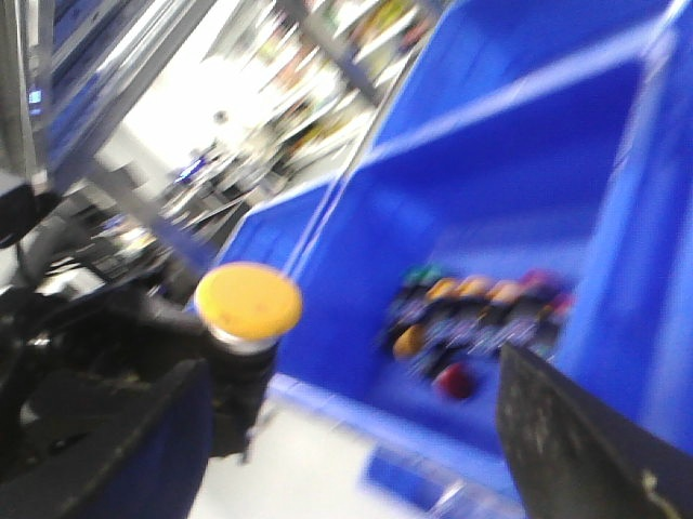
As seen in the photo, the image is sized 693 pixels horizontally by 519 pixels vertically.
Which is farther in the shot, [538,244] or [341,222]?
[341,222]

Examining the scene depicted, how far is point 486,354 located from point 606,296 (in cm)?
27.9

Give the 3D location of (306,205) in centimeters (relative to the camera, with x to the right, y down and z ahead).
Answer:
(-6.1, -7.0, 90.3)

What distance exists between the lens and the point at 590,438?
78 millimetres

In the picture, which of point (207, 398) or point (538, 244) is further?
point (538, 244)

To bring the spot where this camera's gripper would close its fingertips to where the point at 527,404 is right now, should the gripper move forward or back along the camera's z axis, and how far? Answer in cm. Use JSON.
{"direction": "back", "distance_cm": 1.8}

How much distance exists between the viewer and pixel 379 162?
0.673 meters

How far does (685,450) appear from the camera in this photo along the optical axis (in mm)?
206

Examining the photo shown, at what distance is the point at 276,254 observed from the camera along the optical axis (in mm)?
1090

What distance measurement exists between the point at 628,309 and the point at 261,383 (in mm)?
200

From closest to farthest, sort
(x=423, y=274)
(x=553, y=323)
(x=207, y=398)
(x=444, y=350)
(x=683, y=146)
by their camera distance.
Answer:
(x=207, y=398)
(x=683, y=146)
(x=553, y=323)
(x=444, y=350)
(x=423, y=274)

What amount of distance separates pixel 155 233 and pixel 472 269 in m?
0.649

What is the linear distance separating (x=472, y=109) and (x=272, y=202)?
530 millimetres

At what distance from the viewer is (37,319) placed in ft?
0.729

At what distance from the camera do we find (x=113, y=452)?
3.06 inches

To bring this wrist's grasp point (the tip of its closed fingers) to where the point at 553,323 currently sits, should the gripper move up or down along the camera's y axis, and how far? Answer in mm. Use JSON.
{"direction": "down", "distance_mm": 36}

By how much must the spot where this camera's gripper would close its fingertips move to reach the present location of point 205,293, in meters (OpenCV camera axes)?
(-0.052, -0.015, 0.073)

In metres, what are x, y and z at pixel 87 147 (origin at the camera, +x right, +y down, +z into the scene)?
(-0.447, -0.174, 0.938)

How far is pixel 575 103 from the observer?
44.8cm

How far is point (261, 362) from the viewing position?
207mm

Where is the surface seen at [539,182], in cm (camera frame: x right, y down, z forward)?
(20.7, -6.9, 56.4)

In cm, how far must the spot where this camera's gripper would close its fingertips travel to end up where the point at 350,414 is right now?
30.8

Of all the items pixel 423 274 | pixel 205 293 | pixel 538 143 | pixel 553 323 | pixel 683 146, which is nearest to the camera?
pixel 205 293

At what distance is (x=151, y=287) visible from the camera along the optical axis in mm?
283

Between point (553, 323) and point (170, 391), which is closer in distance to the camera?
point (170, 391)

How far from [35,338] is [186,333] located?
58 millimetres

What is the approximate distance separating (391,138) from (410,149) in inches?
5.12
